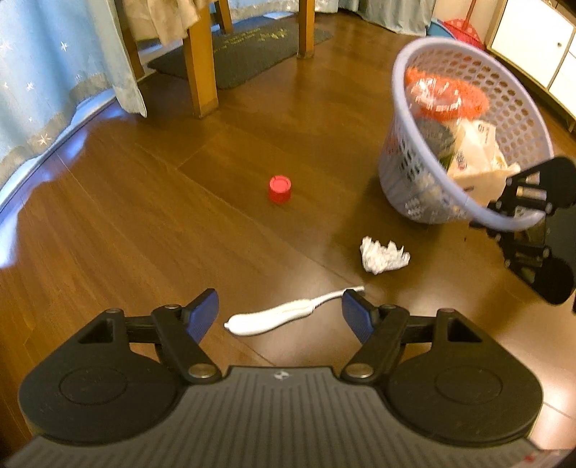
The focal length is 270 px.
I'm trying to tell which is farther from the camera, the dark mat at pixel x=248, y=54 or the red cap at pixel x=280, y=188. The dark mat
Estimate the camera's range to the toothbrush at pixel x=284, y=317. 30.8 cm
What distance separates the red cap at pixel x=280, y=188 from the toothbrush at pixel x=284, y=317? 18.1 cm
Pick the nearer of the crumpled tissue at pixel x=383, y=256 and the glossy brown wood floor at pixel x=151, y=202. The crumpled tissue
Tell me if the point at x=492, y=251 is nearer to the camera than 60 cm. Yes
